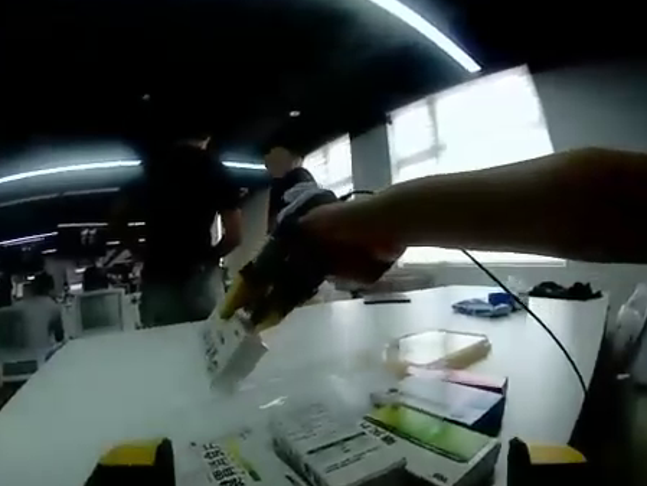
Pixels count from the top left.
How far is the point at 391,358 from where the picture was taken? about 0.479 metres
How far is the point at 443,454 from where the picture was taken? about 0.169 metres
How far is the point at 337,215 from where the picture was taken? about 0.293 metres
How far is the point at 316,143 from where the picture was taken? about 3.978 metres
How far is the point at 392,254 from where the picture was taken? about 0.286 metres
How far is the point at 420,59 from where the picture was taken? about 2.434 metres
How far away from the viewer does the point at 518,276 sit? about 1.926 metres
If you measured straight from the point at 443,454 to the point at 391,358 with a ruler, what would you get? about 0.314 metres
